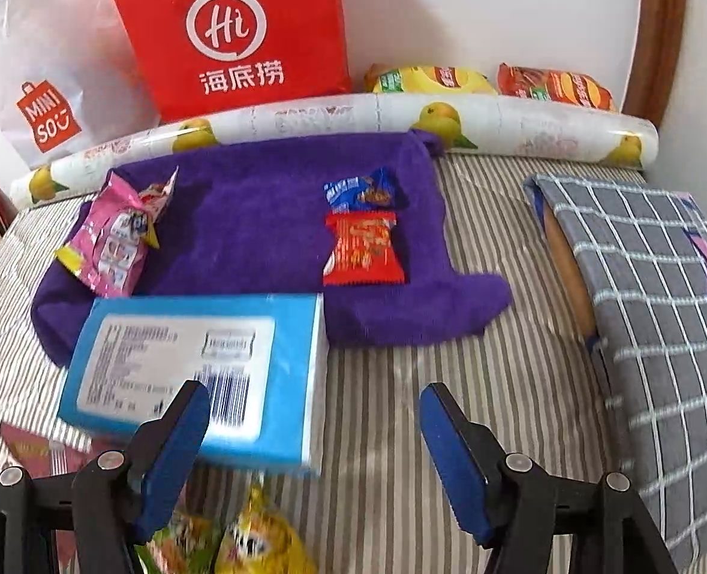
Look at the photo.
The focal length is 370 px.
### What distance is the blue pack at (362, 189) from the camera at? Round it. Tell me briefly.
In camera coordinates, the blue pack at (362, 189) has a depth of 12 inches.

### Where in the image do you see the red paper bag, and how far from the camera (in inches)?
(230, 11), 11 inches

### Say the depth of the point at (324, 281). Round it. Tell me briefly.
The camera sees the point at (324, 281) at a depth of 10 inches.

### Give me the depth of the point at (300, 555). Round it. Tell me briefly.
Measured from the camera, the point at (300, 555) is 5 inches away.

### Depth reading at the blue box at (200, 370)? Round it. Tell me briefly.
The range from the camera to the blue box at (200, 370) is 7 inches.

